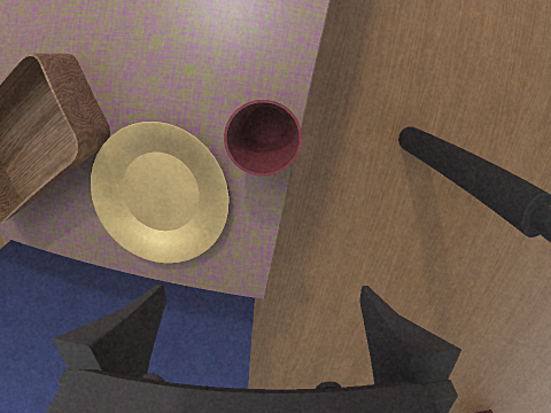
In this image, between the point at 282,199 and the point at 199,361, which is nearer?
the point at 282,199

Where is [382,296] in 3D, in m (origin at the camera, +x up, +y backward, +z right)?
(-0.400, -1.313, 0.470)

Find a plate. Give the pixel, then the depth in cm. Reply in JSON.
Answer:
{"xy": [160, 192], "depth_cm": 43.5}

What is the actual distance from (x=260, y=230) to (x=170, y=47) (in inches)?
11.13

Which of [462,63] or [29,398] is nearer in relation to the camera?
[29,398]

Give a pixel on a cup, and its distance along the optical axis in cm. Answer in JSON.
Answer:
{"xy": [263, 138], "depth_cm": 40.6}

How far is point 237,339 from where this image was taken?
854mm

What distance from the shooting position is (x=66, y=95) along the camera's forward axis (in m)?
0.32

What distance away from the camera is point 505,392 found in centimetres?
178.0

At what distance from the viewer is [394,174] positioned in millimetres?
1095

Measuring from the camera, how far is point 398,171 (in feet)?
3.58

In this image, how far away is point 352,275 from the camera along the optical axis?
1.27 m

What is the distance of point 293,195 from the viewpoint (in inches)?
44.49

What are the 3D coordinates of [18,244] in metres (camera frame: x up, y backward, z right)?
(-0.148, -0.964, -1.010)

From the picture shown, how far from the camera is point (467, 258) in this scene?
1.24 m

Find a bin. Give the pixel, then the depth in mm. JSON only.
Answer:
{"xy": [31, 133], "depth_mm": 398}

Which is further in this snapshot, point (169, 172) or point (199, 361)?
point (199, 361)

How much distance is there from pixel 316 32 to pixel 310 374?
1.62 metres

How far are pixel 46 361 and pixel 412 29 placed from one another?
1468mm

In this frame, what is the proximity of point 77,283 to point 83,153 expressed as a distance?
75.3cm
